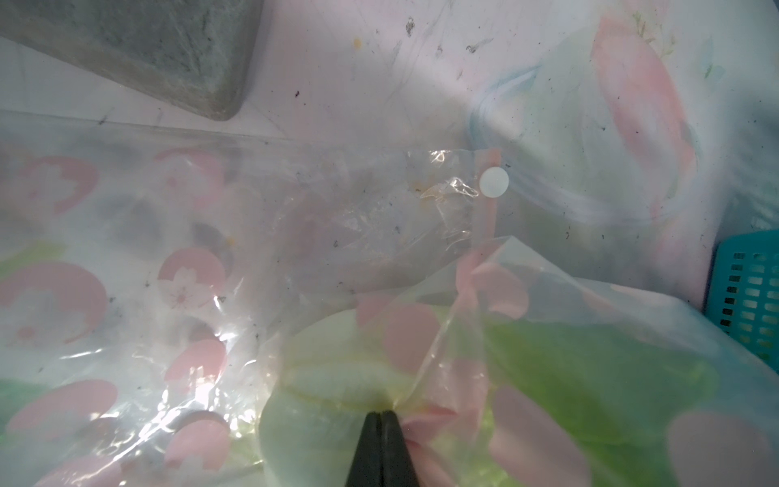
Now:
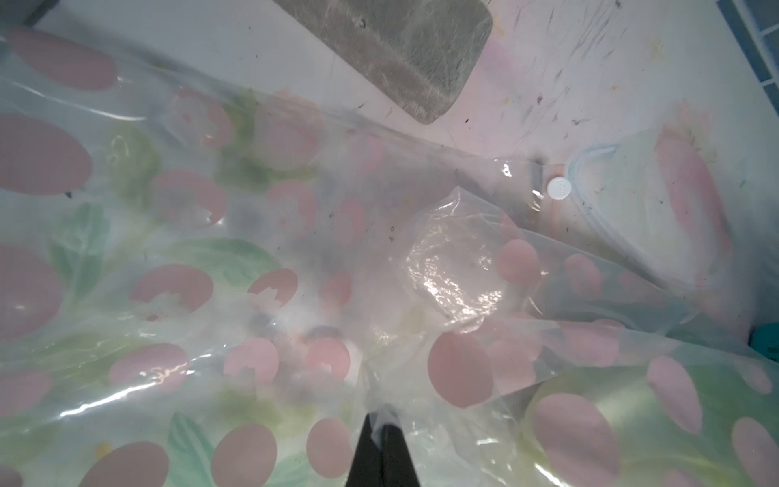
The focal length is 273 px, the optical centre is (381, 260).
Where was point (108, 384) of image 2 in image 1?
out of view
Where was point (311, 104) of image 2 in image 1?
[0, 146]
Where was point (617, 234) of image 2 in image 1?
[548, 188]
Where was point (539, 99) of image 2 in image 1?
[410, 27]
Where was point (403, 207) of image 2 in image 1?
[227, 253]
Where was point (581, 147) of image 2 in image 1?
[484, 84]
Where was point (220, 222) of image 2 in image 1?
out of view
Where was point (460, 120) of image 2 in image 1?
[286, 96]
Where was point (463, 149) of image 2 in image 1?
[302, 140]
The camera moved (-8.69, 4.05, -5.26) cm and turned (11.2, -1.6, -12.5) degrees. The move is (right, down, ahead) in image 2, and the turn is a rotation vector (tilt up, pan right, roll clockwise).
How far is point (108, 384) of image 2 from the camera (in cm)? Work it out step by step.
Match in image 1: out of view, so can't triangulate
Depth by eye ≈ 13.9 cm
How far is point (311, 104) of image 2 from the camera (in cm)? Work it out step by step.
Match in image 1: (0, 146)
Lens distortion: small, but non-square pixels can throw off triangulation
Depth by eye ≈ 16.8 cm
